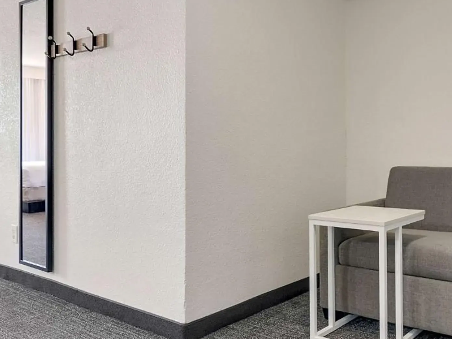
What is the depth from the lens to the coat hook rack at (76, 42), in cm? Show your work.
Edge pixels: (47, 49), (107, 36)
True span across the view ≈ 37.0 cm
Apparent span = √((107 − 47)² + (49 − 36)²) = 61 px
Focal length ≈ 530 px
Depth = focal length × true span ÷ apparent span = 530 × 37.0 ÷ 61 = 321.5 cm
